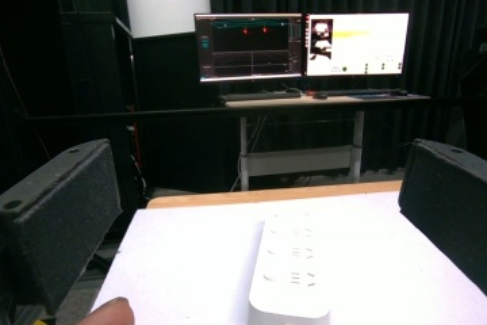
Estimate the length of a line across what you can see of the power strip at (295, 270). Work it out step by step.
True size ≈ 6.6 cm
Edge pixels: (254, 270), (322, 270)
Size in the image = 322 − 254 = 68 px
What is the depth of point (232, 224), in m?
0.45
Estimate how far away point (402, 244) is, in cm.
37.8
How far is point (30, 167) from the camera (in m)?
1.21
